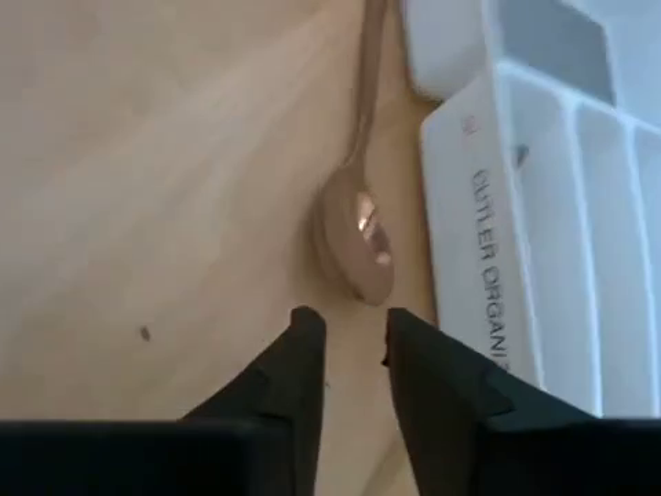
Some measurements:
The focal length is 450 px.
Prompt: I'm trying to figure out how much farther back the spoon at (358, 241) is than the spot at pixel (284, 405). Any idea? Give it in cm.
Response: 8.5cm.

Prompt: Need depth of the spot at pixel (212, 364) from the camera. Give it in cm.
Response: 13.0cm.

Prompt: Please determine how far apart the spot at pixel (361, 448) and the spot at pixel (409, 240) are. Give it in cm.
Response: 8.3cm.

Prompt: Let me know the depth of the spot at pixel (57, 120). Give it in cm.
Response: 11.6cm.

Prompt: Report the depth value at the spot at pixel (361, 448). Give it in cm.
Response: 15.6cm.

